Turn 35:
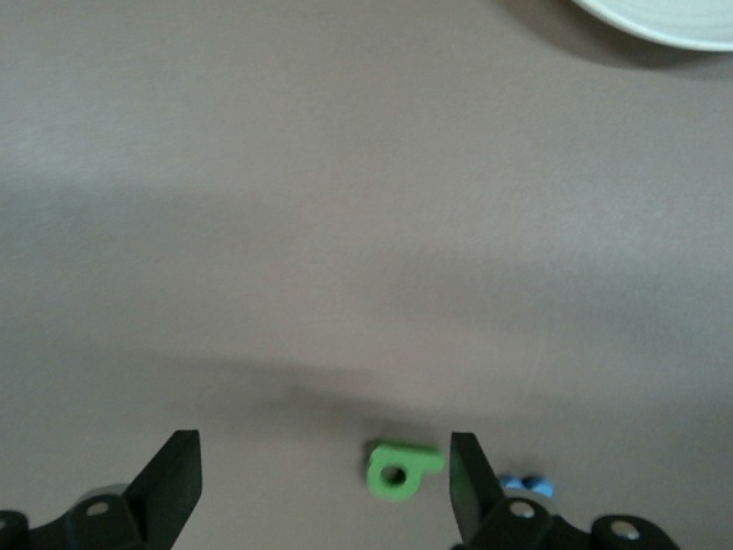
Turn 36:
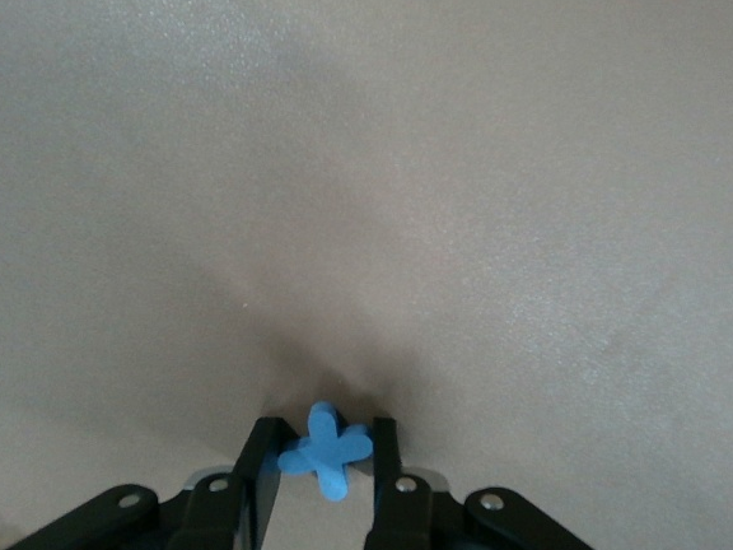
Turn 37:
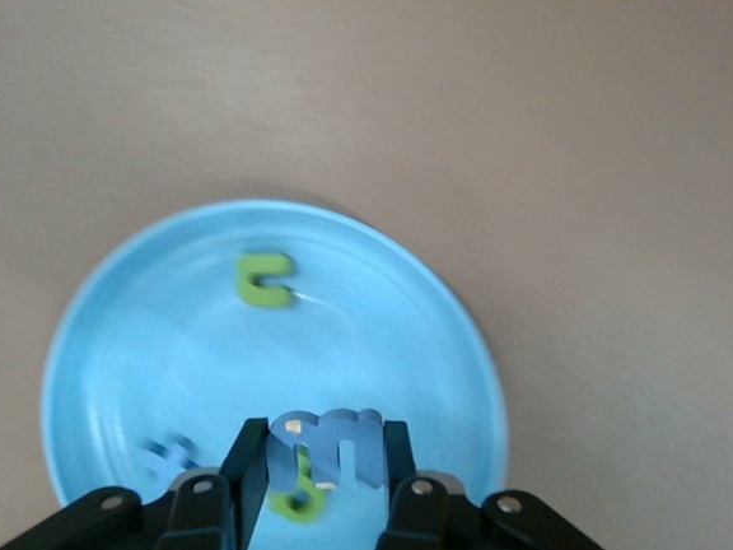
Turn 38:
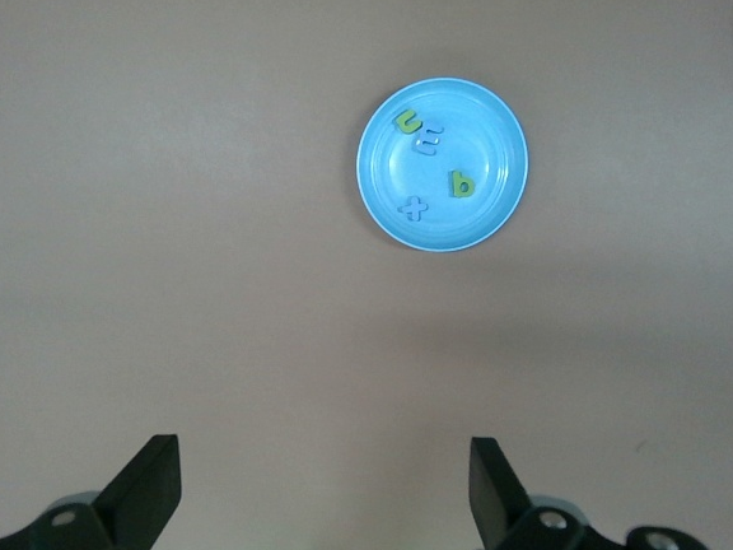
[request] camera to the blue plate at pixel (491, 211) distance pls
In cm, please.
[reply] ~59.9 centimetres.
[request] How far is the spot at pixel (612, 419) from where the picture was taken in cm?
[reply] ~65.9 centimetres.
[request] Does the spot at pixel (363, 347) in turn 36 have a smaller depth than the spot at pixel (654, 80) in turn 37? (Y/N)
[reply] Y.
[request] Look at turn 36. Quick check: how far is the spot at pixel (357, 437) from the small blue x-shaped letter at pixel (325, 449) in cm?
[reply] ~1.0 centimetres.
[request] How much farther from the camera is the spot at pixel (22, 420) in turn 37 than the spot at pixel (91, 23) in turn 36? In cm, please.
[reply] 10.7 centimetres.
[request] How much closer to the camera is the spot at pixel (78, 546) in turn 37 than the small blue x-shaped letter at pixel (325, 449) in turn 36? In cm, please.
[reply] 4.8 centimetres.
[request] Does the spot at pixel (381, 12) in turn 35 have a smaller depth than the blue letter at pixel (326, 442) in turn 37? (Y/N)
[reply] N.
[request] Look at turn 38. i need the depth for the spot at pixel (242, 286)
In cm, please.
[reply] ~62.9 centimetres.
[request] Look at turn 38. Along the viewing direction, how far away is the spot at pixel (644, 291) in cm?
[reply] ~63.1 centimetres.
